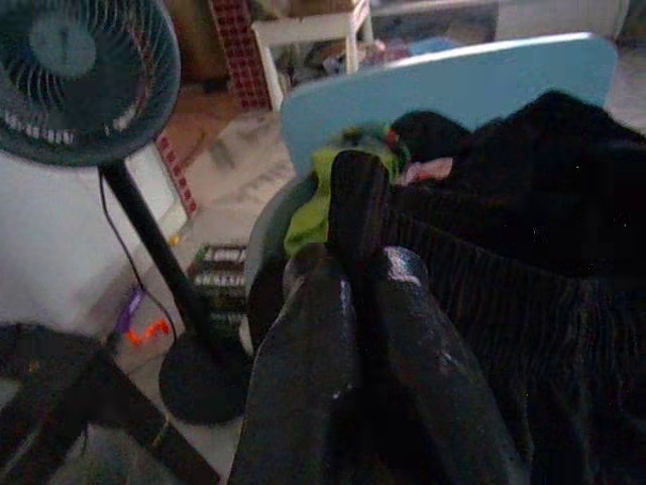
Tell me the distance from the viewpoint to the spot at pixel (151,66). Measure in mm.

It's about 512 mm away.

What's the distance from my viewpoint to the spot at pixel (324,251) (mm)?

It's roughly 89 mm from the lens.

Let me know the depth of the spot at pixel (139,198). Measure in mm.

Close to 660 mm.

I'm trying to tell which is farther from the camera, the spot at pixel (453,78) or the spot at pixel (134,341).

The spot at pixel (134,341) is deeper.

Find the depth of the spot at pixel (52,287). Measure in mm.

Maybe 962 mm.

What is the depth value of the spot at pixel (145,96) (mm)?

The spot at pixel (145,96) sits about 520 mm away.

